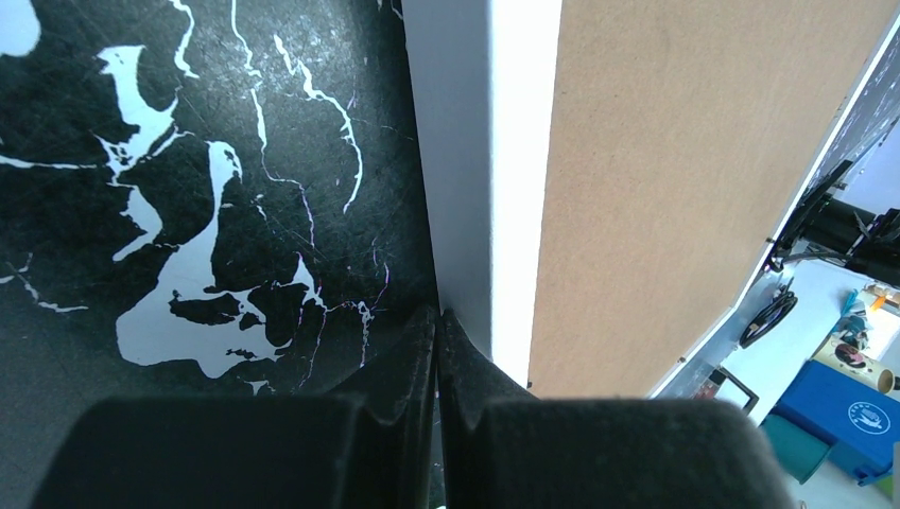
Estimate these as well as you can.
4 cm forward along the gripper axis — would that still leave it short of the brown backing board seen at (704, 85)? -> Yes.
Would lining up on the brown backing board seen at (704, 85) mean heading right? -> Yes.
